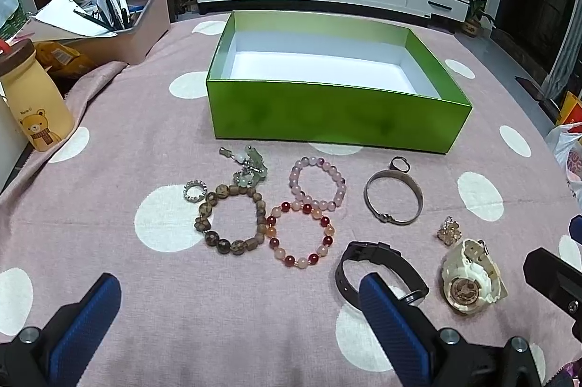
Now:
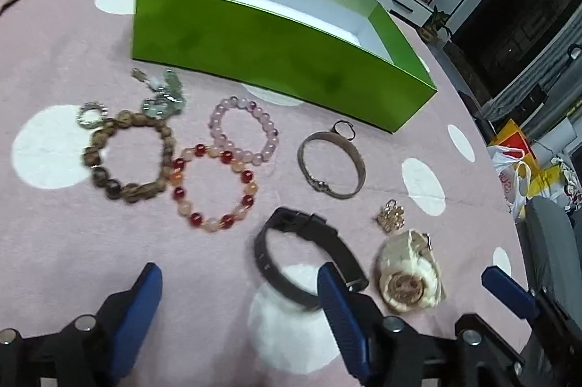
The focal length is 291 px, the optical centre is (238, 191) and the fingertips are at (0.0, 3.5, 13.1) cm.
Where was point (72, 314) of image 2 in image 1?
[202, 344]
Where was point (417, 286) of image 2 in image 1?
[473, 288]
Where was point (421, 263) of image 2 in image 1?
[473, 267]
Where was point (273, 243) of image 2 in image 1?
[350, 271]
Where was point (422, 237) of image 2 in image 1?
[478, 244]
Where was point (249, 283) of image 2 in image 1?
[334, 304]
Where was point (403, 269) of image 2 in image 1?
[459, 275]
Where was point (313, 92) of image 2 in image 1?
[370, 136]
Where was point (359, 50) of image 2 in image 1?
[402, 95]
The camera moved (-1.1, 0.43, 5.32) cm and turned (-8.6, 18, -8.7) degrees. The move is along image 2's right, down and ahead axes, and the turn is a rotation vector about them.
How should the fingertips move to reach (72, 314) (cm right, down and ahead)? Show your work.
In image 1: (202, 344)
Lens distortion: too large to triangulate
Depth: about 12.5 cm
Right of the camera: about -8.8 cm
Down from the camera: about 6.5 cm
Offset = (right, down, depth) - fingertips = (-8.8, 6.5, 12.5) - (0.0, 3.5, 13.1) = (-8.8, 3.0, -0.6) cm
Between the fingers? no
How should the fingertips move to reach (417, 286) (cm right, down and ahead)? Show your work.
In image 1: (473, 288)
Lens distortion: too large to triangulate
Depth: about 16.1 cm
Right of the camera: about 12.1 cm
Down from the camera: about 6.4 cm
Offset = (right, down, depth) - fingertips = (12.1, 6.4, 16.1) - (0.0, 3.5, 13.1) = (12.1, 2.9, 3.0) cm
Between the fingers? no
